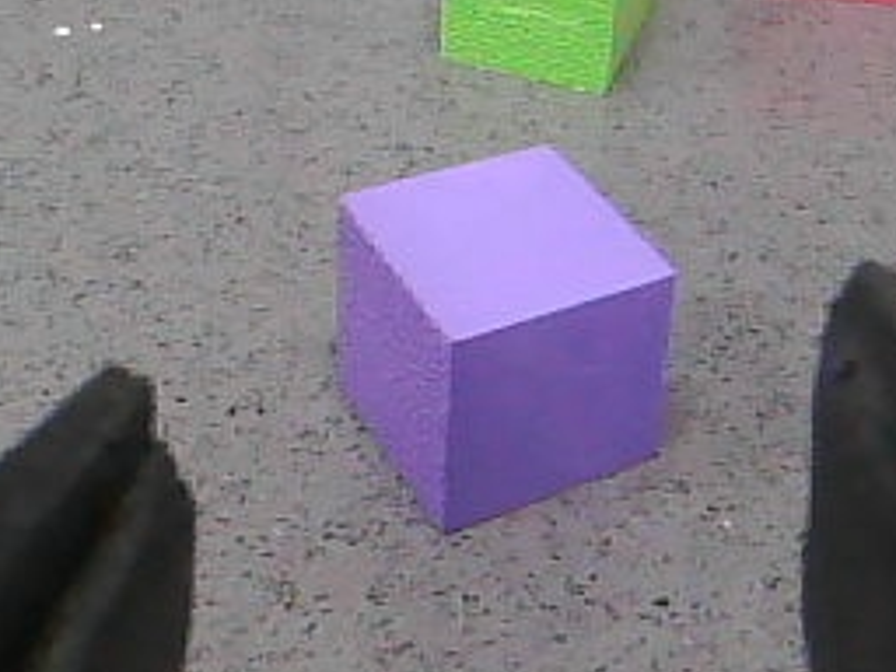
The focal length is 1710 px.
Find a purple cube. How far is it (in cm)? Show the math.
Location: (509, 306)
Opposite edges: (464, 166), (553, 490)
Size in the image = √((553 − 464)² + (490 − 166)²) = 336 px
Real size ≈ 8.1 cm
Depth = focal length × real size / size in the image = 1710 × 8.1 / 336 = 41.2 cm
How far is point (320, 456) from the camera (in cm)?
42.3
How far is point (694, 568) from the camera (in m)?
0.40
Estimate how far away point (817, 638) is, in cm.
12.4
